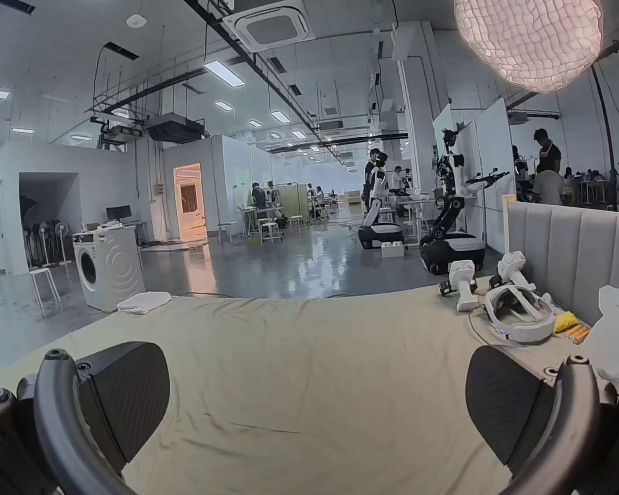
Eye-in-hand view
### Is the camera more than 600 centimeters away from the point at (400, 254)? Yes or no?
no

